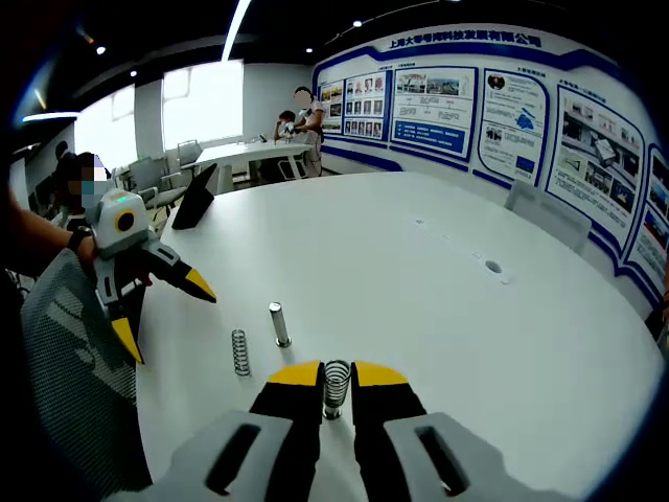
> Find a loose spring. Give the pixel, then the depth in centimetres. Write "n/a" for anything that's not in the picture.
241,352, 19.9 centimeters
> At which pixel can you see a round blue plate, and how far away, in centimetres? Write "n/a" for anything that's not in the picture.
n/a
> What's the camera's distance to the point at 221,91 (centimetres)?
Roughly 276.0 centimeters from the viewpoint.
